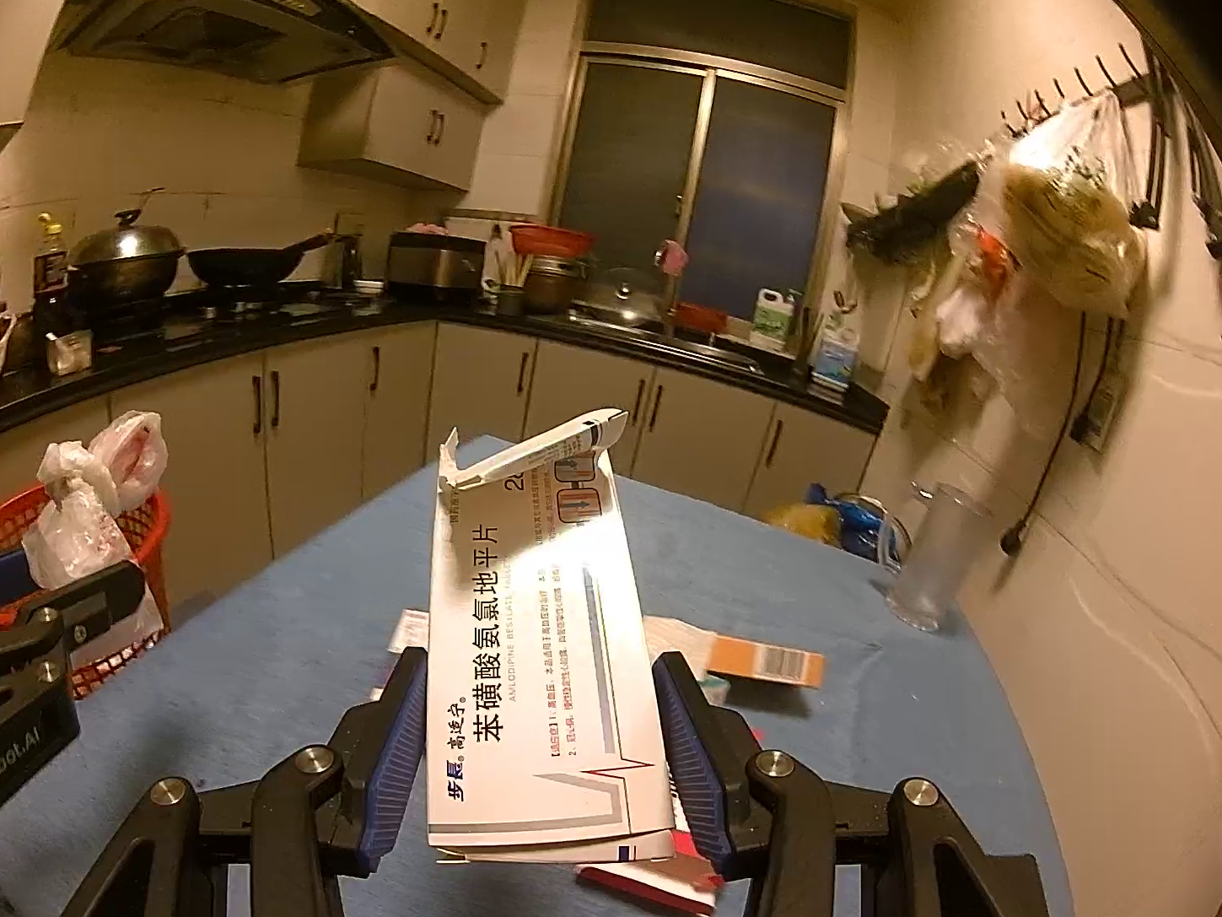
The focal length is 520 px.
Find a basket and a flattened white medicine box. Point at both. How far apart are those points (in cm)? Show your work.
Basket: at (135, 532), depth ≈ 34.8 cm
Flattened white medicine box: at (541, 661), depth ≈ 11.5 cm
Difference in the image plane ≈ 35.1 cm
Depth difference = 34.8 - 11.5 = 23.3 cm
Distance = √(difference in the image plane² + depth difference²) = √(35.1² + 23.3²) = 42.1 cm
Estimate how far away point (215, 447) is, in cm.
90.1
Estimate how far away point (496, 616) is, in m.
0.122
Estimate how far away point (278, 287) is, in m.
1.159
